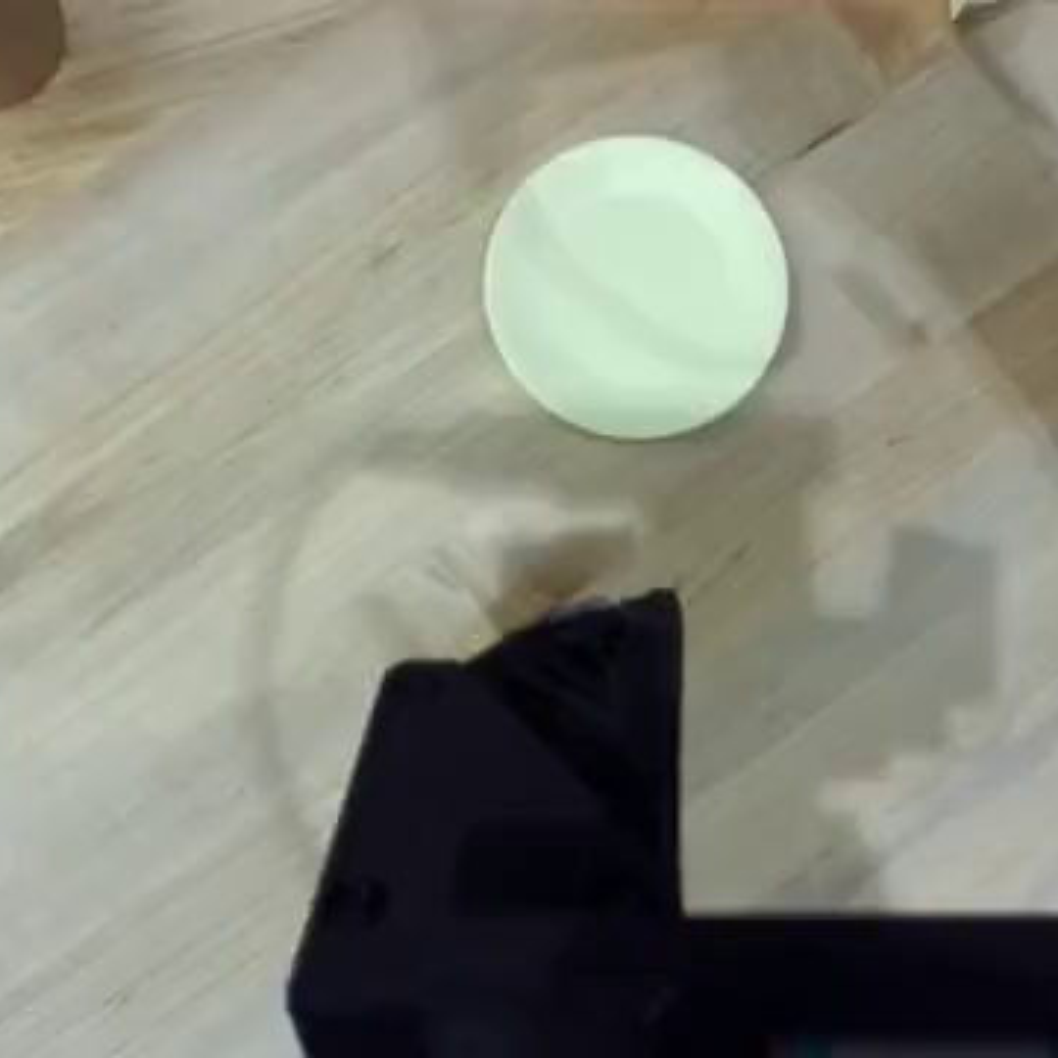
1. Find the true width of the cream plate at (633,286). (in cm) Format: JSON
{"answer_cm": 11.7}
